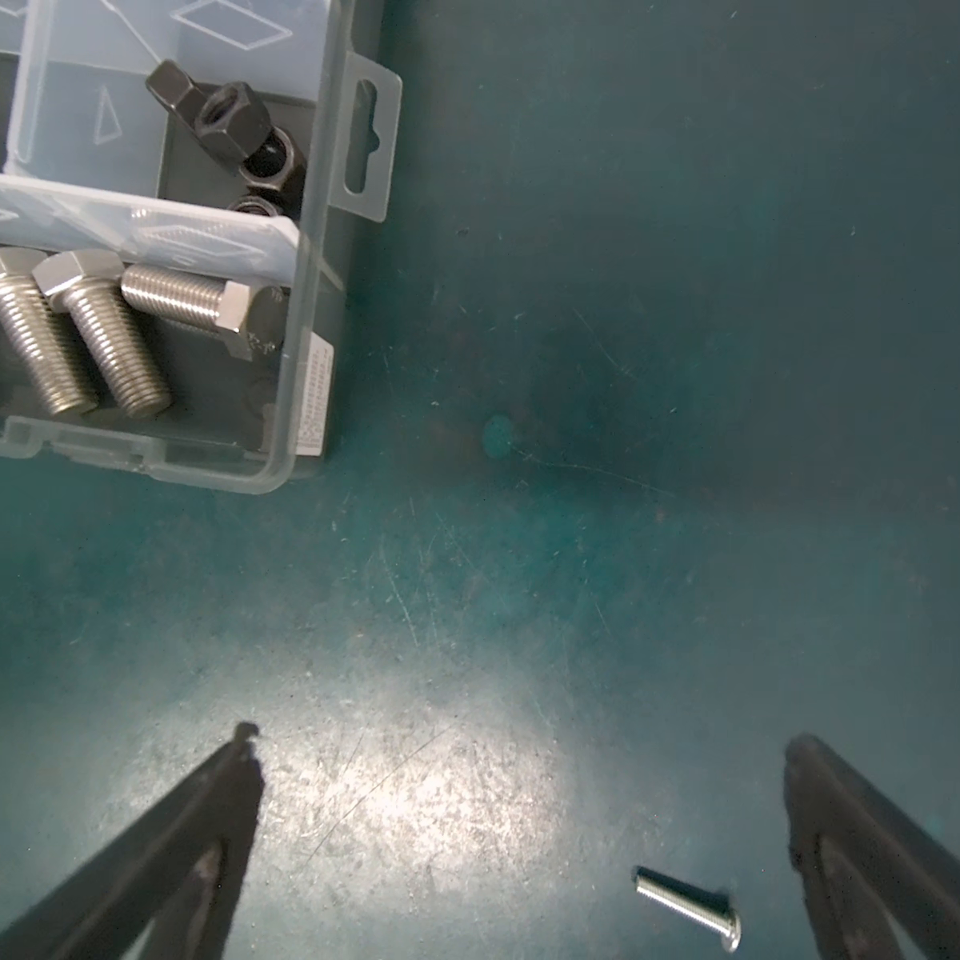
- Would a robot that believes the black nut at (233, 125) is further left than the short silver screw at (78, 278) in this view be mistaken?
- yes
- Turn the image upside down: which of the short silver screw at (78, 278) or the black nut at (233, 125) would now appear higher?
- the short silver screw
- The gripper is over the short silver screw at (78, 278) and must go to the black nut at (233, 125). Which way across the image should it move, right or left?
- right
